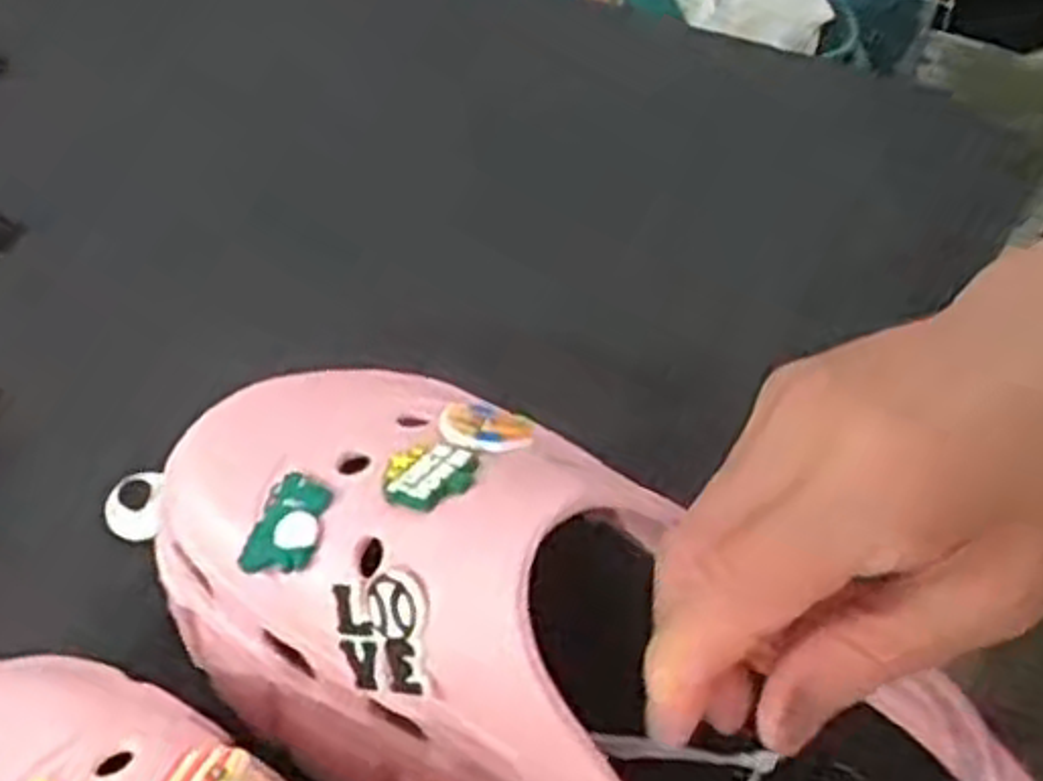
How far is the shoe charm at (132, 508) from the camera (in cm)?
40.3
